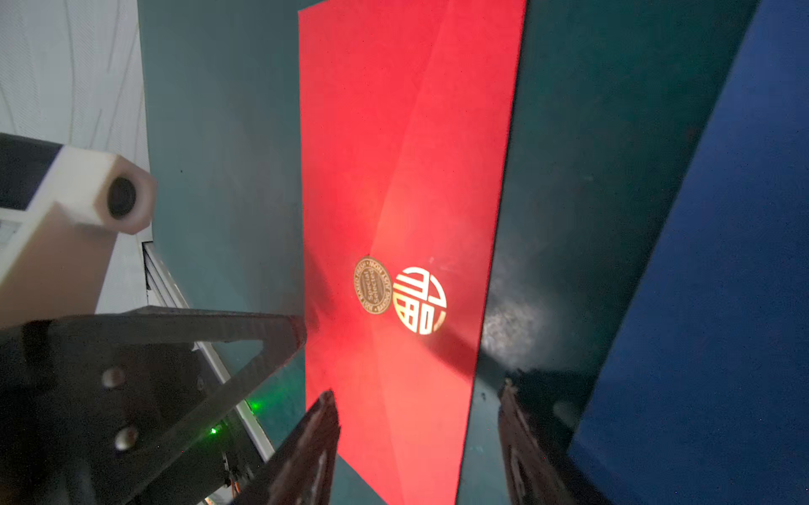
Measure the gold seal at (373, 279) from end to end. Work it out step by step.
Physical span ~ 2.5 cm
Edges: (373, 258), (373, 313)
Span in pixels = 313 - 258 = 55 px
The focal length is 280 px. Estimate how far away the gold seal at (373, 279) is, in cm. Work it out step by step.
Depth = focal length * physical span / span in pixels = 280 * 2.5 / 55 = 12.7 cm
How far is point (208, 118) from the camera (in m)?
0.215
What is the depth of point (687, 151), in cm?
6.2
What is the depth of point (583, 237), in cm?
7.6
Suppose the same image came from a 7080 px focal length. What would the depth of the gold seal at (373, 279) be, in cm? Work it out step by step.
Depth = focal length * physical span / span in pixels = 7080 * 2.5 / 55 = 321.8 cm
